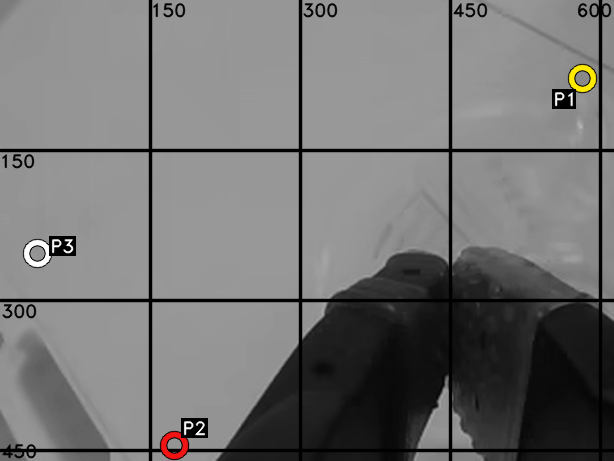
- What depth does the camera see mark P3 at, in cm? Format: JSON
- {"estimate_cm": 43}
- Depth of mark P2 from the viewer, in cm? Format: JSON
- {"estimate_cm": 33}
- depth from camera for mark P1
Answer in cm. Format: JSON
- {"estimate_cm": 31}
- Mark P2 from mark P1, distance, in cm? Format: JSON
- {"estimate_cm": 22}
